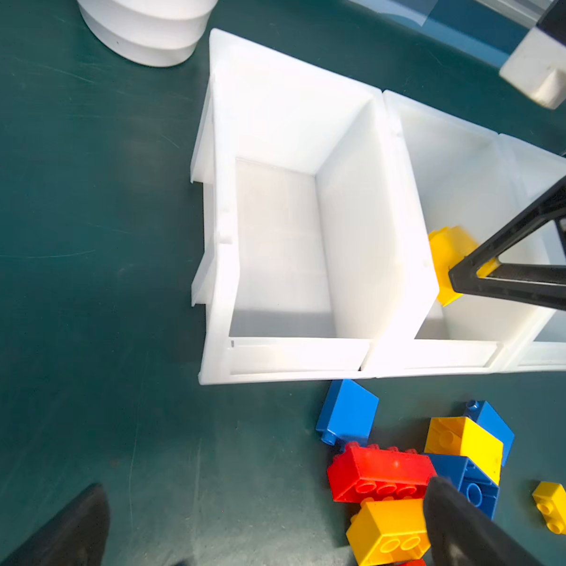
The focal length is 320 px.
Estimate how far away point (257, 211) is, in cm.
24.6
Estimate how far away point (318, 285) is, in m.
0.247
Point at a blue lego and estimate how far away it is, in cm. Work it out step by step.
Location: (349, 407)
Edges: (323, 406), (372, 423)
Apparent size = √((372 − 323)² + (423 − 406)²) = 52 px
Physical size ≈ 3.6 cm
Depth = focal length × physical size ÷ apparent size = 320 × 3.6 ÷ 52 = 22.2 cm
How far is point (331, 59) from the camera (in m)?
0.335
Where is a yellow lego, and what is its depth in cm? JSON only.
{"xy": [553, 503], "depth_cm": 26.2}
